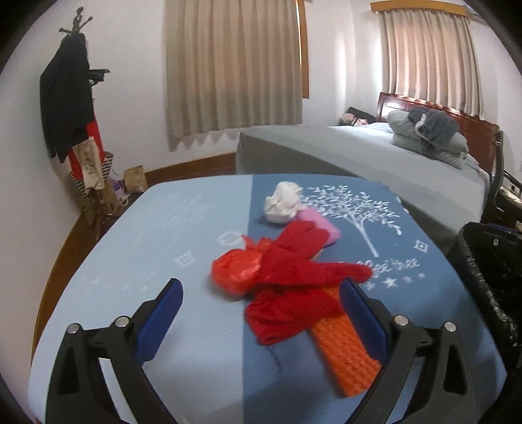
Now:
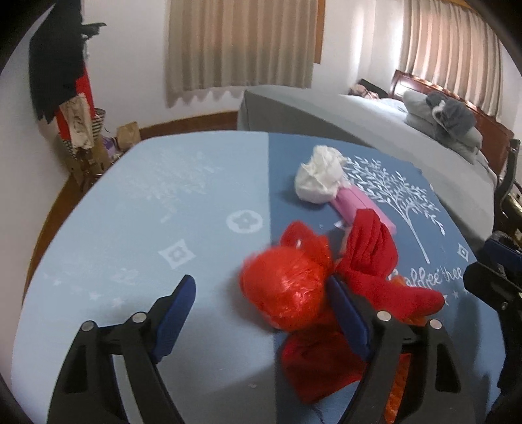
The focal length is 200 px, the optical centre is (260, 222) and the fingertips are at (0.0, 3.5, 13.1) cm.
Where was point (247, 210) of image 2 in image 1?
[232, 231]
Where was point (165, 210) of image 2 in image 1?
[174, 234]
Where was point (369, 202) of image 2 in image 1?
[319, 217]
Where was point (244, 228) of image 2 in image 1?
[229, 242]
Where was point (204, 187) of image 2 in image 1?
[202, 218]
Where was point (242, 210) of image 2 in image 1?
[228, 232]
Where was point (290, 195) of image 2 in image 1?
[263, 219]
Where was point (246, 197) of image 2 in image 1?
[232, 223]
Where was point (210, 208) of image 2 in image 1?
[207, 232]
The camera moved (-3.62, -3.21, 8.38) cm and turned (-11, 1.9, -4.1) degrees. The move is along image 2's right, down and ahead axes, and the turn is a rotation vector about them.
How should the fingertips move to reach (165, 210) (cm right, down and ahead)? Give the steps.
In image 1: (174, 234)
Lens distortion: too large to triangulate
Estimated depth ≈ 19.2 cm
Right of the camera ≈ -10.0 cm
Down from the camera ≈ -1.3 cm
Offset = (right, down, depth) − fingertips = (-10.0, -1.3, 19.2) − (0.0, 3.5, 13.1) = (-10.0, -4.8, 6.1) cm
Would the fingertips close on that exact spot? no
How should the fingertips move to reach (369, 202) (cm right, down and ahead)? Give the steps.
In image 1: (319, 217)
Lens distortion: too large to triangulate
Estimated depth ≈ 18.5 cm
Right of the camera ≈ 11.2 cm
Down from the camera ≈ -2.0 cm
Offset = (right, down, depth) − fingertips = (11.2, -2.0, 18.5) − (0.0, 3.5, 13.1) = (11.2, -5.5, 5.4) cm
Would the fingertips close on that exact spot? no
